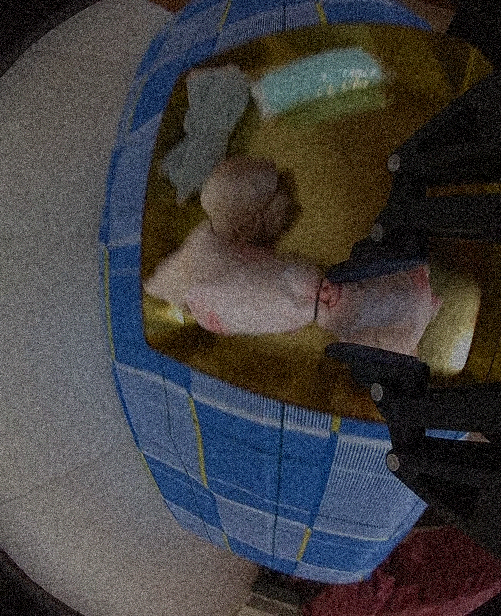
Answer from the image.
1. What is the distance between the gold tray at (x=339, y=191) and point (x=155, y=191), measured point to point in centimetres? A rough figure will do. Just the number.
15
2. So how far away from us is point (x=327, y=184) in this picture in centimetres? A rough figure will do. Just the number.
16
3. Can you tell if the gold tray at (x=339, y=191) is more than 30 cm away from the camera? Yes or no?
no
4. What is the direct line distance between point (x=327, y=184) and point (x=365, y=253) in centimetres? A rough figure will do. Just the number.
10
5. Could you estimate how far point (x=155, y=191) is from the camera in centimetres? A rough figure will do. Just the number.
17
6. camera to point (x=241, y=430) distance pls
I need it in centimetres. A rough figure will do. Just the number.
22
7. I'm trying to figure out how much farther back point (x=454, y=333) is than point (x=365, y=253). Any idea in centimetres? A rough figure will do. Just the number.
4
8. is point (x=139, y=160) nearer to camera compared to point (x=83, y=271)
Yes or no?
yes
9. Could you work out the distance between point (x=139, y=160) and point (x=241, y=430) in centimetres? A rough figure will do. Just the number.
36
